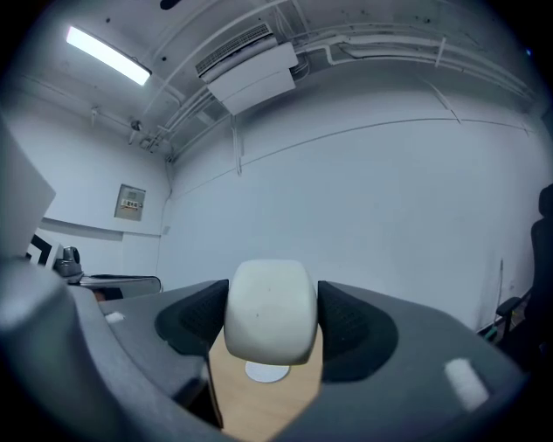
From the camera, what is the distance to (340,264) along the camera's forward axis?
84.6 centimetres

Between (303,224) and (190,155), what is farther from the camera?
(190,155)

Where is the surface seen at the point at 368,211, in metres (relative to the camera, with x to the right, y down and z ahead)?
(0.640, -0.062, 0.816)

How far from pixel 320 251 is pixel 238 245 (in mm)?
723

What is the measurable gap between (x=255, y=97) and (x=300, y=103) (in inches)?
19.91

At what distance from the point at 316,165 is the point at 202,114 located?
1.718 meters

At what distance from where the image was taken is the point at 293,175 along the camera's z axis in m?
1.086

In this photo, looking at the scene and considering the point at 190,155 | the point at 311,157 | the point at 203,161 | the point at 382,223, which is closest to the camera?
the point at 382,223

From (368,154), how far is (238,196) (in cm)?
121.6

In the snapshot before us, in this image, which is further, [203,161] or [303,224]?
[203,161]

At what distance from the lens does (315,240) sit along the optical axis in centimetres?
93.9

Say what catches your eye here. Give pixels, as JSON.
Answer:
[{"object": "white disc", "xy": [266, 373]}, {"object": "tabletop", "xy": [259, 404]}]

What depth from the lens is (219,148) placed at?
5.042 ft

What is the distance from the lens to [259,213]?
1.161 m

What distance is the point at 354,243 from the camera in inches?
32.63

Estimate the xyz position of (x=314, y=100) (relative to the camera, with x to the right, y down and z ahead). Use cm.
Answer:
(41.2, -131.2, 111.7)

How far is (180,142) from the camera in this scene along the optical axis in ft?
5.677

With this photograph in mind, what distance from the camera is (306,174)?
104.1 centimetres
